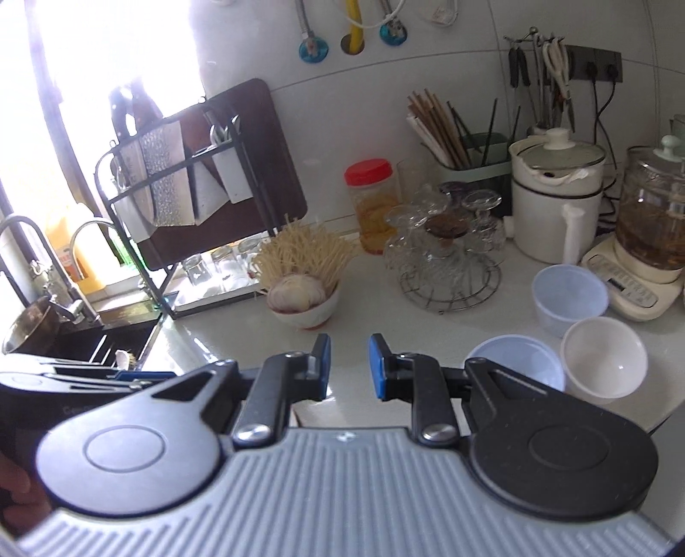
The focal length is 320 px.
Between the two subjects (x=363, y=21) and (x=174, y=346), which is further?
(x=174, y=346)

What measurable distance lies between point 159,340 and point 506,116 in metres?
0.882

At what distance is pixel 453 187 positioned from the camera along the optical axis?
1.625 ft

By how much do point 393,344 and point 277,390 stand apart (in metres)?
0.376

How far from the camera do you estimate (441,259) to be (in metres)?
0.416

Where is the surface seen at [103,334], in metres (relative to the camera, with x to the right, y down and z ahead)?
(-0.662, 0.184, 0.662)

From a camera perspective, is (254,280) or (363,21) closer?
(363,21)

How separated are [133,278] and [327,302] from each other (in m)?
0.675

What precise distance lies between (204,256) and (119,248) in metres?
0.364

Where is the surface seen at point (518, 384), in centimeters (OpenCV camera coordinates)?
(4.6, 3.2, 7.3)

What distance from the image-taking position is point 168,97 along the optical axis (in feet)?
1.741

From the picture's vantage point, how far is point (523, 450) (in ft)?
0.150

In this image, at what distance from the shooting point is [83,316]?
0.731 metres

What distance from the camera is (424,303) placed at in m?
0.482

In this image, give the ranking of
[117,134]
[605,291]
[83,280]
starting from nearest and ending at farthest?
[605,291] → [117,134] → [83,280]

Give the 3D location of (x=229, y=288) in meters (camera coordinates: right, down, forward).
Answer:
(-0.247, 0.046, 0.634)

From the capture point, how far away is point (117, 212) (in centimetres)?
47.7

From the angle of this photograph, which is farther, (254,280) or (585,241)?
(254,280)

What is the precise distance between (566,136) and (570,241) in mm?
173

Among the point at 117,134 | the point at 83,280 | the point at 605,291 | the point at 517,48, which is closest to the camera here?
the point at 605,291

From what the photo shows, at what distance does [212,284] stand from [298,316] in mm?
318

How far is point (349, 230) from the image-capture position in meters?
0.723

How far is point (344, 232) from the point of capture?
72.4 centimetres
